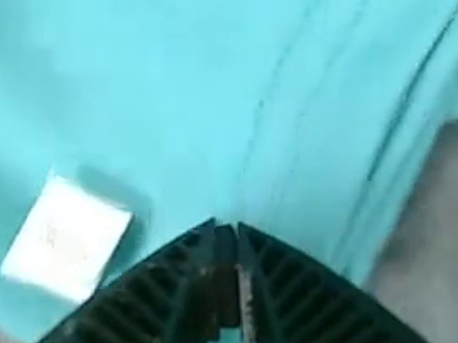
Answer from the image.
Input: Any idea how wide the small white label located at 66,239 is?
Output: Approx. 18 mm.
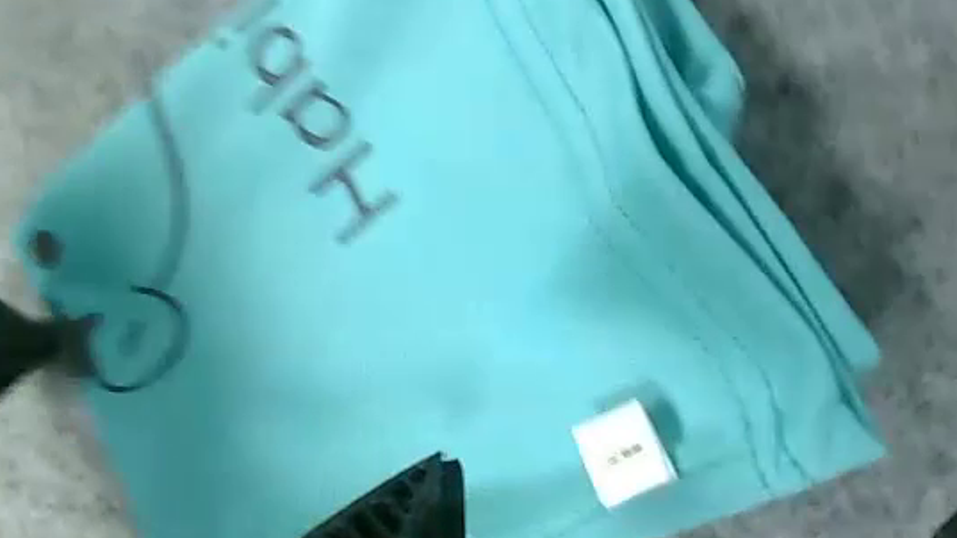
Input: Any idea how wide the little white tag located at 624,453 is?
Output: Approx. 17 mm.
